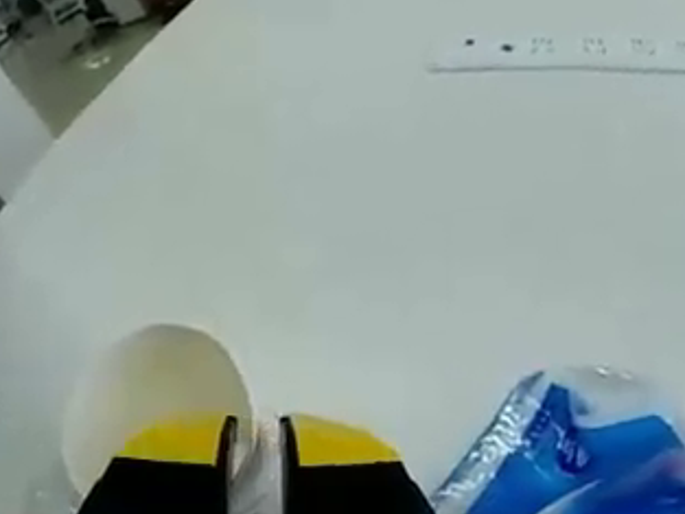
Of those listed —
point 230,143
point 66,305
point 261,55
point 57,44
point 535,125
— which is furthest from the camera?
point 57,44

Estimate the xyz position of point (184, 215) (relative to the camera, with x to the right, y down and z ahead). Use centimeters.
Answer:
(-10.9, -2.8, 30.7)

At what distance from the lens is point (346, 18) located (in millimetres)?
426

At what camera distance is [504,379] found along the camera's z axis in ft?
0.595

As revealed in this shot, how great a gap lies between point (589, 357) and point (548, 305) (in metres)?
0.032

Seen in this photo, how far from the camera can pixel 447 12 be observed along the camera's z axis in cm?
37.7

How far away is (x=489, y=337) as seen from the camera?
19.5cm

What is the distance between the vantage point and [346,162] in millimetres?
290

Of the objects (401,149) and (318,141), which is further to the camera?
(318,141)

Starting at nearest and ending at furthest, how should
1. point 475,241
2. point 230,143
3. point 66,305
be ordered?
point 475,241 → point 66,305 → point 230,143

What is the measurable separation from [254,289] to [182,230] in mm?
84

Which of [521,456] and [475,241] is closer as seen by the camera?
[521,456]

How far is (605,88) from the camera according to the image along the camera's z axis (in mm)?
261

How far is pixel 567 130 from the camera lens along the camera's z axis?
25.1 centimetres

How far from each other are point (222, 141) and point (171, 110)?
0.367 feet

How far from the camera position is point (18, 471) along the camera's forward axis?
0.678 ft

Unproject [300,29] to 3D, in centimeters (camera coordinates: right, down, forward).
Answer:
(-3.6, -23.7, 44.2)

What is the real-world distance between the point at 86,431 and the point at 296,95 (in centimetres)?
30.4

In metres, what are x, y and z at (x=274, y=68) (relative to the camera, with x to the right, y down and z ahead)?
(-0.059, -0.175, 0.402)

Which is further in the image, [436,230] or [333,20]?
[333,20]

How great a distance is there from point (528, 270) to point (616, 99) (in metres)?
0.146

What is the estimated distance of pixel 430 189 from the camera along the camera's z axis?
0.842ft

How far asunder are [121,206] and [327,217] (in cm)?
18.3
